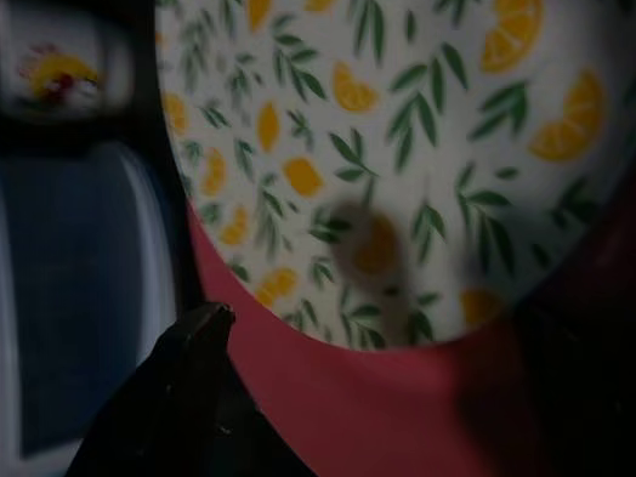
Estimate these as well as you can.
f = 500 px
From the viewpoint of this photo, point [433, 338] is 11 cm away.
The camera is separated from point [300, 129] by 15 cm.
The estimated distance from point [174, 271] to point [577, 237] is 29 cm.
Measured in 3D, the distance from point [545, 104] to point [433, 338] is 6 cm.
